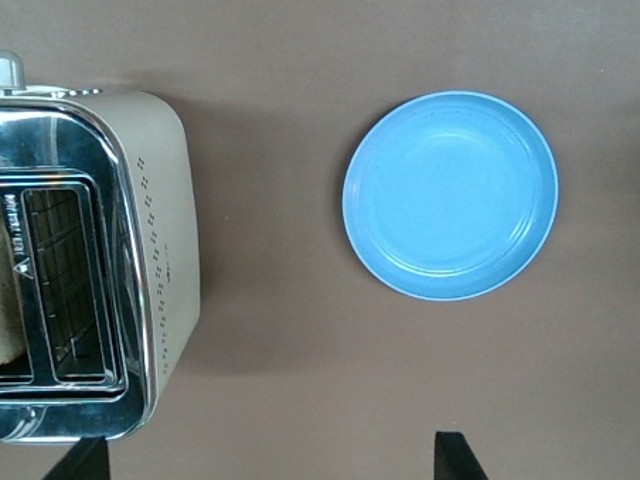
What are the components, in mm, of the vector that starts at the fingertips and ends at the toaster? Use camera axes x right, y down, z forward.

(-132, -105, 176)

